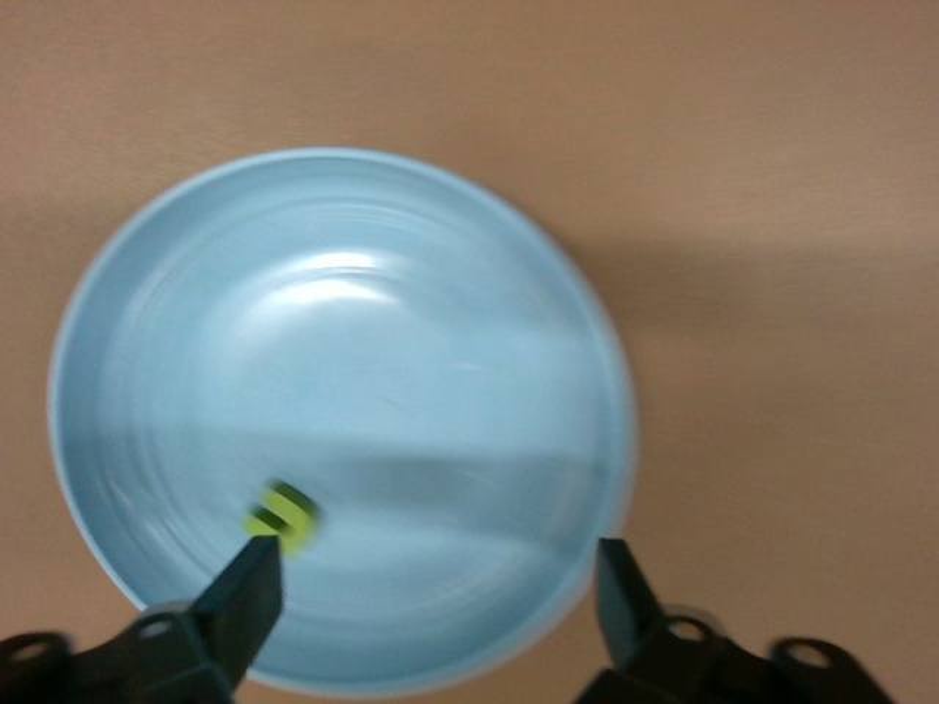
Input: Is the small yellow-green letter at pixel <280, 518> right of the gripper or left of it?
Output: left
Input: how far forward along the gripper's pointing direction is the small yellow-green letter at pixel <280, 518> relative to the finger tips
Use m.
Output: ~0.057 m
